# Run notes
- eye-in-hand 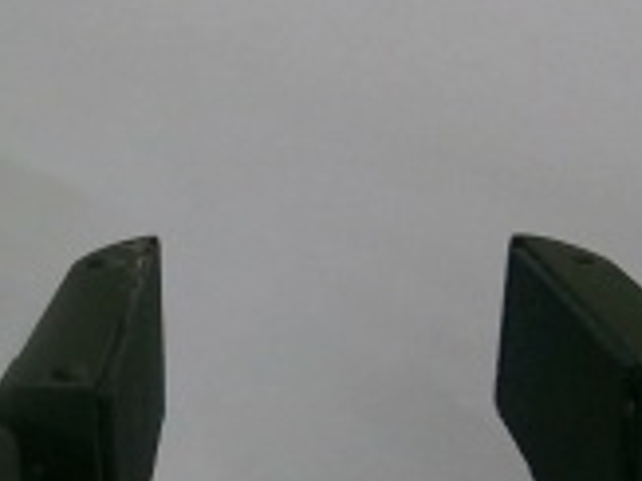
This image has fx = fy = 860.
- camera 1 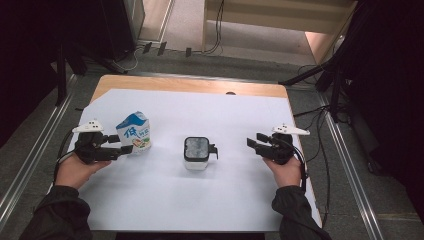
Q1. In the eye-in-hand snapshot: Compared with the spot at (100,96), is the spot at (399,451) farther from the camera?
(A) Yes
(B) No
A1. B

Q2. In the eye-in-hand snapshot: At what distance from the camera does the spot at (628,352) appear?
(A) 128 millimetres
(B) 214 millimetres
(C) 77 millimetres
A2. C

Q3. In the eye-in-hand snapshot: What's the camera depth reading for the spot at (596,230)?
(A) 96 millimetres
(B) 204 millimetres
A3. B

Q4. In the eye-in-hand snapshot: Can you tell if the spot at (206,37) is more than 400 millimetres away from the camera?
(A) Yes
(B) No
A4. B

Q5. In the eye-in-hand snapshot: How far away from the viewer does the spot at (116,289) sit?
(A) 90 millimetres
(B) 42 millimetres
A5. A

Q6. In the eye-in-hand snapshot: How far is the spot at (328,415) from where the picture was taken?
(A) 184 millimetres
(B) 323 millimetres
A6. A

